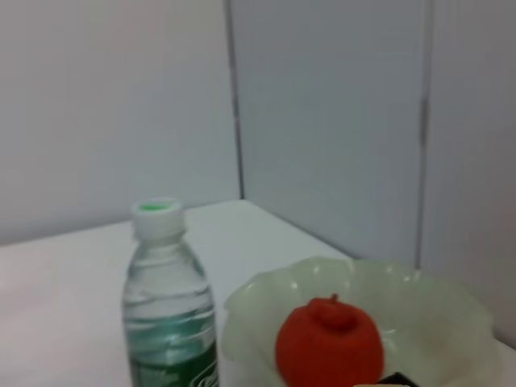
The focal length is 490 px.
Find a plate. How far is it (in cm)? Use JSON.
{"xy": [439, 318], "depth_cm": 43.1}
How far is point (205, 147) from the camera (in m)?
0.824
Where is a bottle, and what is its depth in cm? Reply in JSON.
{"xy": [167, 323], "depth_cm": 30.0}
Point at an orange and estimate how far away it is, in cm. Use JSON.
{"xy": [330, 343], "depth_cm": 37.5}
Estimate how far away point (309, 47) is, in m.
0.635
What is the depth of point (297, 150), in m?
0.705
